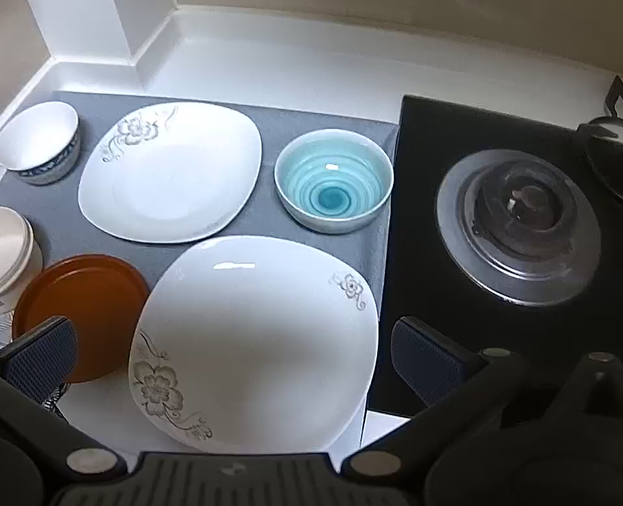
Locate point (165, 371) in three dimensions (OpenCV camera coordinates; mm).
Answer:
(-130, 110, 419)

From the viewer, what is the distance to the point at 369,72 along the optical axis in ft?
2.102

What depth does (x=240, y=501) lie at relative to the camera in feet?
0.171

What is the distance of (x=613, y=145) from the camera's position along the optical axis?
1.869 ft

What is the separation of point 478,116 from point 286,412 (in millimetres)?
439

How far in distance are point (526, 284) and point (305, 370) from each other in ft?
0.785

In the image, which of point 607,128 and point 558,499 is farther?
point 607,128

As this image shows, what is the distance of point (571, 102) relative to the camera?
614mm

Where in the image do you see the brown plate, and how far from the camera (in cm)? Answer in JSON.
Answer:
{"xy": [84, 314], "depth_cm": 44.7}

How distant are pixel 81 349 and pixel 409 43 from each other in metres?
0.571

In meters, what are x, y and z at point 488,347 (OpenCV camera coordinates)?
(0.171, 0.092, 0.437)

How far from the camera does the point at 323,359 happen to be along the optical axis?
1.413ft

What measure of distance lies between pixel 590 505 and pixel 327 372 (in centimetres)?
38.3

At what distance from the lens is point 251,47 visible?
0.676m

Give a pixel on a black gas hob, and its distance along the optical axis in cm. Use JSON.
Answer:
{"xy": [523, 219], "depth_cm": 47.1}

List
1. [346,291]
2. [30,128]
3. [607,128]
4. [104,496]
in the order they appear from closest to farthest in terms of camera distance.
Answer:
[104,496] → [346,291] → [30,128] → [607,128]

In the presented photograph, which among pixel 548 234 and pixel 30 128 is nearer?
pixel 548 234

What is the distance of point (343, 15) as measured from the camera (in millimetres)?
629

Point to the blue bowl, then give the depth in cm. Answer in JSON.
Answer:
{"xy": [335, 190], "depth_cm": 52.8}

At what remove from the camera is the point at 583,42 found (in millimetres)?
562
